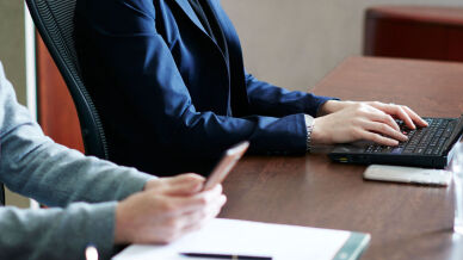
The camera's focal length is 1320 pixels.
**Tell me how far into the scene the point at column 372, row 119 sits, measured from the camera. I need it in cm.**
Around 192.4 cm.

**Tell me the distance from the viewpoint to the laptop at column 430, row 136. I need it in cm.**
Around 194.6 cm.

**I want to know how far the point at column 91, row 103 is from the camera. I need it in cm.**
Around 196.1 cm.

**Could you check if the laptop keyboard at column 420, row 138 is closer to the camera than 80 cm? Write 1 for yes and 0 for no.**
0

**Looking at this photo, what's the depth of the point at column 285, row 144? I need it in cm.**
Around 189.9 cm.

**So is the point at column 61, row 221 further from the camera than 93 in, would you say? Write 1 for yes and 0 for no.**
0

